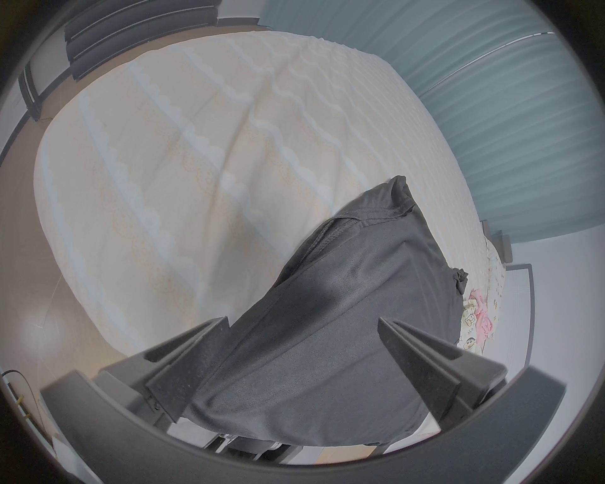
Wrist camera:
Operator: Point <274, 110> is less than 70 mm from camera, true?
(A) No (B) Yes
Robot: A
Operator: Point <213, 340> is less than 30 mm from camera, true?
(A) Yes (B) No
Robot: B
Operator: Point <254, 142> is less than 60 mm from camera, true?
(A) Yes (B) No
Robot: B
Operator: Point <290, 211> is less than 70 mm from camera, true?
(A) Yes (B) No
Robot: B
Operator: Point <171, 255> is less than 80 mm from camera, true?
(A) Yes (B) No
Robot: B
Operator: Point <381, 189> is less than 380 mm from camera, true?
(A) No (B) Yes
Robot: B
